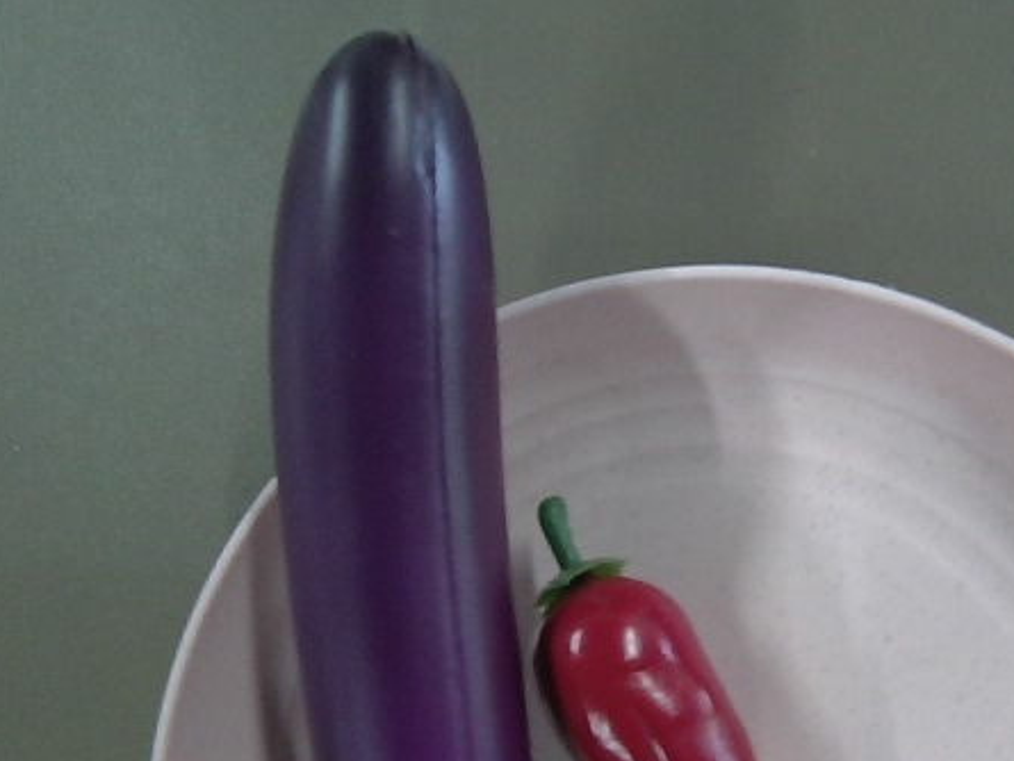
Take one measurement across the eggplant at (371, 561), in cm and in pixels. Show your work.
Physical size ≈ 3.8 cm
Edges: (287, 570), (507, 549)
Size in the image = √((507 - 287)² + (570 - 549)²) = 221 px
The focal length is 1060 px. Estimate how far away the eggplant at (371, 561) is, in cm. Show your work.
Distance from the camera = focal length · physical size / size in the image = 1060 · 3.8 / 221 = 18.2 cm
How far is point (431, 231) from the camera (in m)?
0.175
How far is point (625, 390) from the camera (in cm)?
22.7
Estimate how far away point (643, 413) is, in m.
0.229
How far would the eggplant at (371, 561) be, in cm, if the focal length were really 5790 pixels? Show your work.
Distance from the camera = focal length · physical size / size in the image = 5790 · 3.8 / 221 = 99.6 cm
